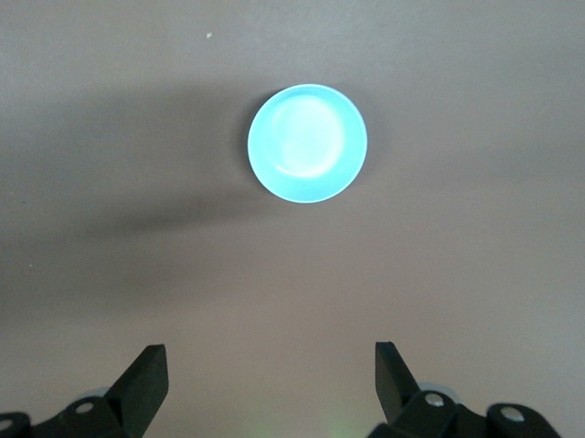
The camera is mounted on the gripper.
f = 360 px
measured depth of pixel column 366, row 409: 0.574m
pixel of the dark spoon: not in this picture
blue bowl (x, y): column 307, row 143
